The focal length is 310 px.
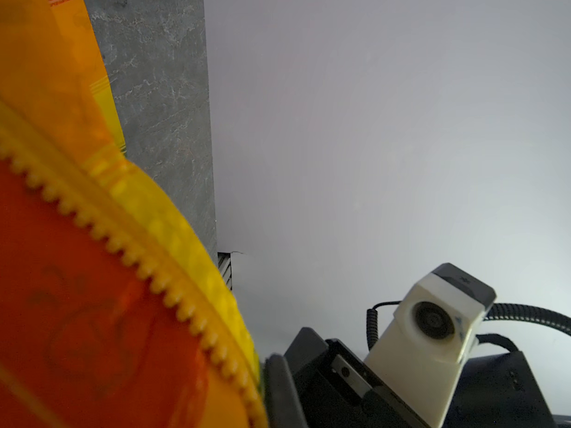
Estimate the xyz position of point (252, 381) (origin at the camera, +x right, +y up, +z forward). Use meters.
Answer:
(-0.007, -0.033, 0.068)

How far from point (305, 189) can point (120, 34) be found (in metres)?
0.397

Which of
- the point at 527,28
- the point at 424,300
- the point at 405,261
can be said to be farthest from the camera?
the point at 405,261

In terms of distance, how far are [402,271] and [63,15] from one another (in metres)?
0.634

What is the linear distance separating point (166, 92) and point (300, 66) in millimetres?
248

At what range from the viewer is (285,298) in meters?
0.699

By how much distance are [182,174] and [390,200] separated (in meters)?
0.378

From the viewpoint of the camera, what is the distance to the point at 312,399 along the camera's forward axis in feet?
0.529

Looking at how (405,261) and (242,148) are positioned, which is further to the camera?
(405,261)

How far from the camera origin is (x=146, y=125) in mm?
316

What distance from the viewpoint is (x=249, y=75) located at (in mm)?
513

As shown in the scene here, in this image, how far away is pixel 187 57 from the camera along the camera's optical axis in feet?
1.332

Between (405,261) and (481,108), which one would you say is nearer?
(481,108)

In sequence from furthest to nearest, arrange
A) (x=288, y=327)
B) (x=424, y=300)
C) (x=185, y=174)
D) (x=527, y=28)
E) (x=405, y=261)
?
(x=288, y=327)
(x=405, y=261)
(x=527, y=28)
(x=185, y=174)
(x=424, y=300)

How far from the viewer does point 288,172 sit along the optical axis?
58.4 centimetres

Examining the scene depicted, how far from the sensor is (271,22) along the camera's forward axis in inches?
19.12

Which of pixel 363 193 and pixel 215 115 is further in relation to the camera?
pixel 363 193

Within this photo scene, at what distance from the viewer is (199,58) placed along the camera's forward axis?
447 millimetres

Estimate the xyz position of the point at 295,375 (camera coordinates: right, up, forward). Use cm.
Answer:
(0.4, -6.6, 14.3)

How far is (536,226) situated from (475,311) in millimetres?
573

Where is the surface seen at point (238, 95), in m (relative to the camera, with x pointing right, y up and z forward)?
(-0.083, 0.192, 0.525)

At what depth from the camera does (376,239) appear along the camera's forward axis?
0.627 meters

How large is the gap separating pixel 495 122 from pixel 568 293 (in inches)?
13.38
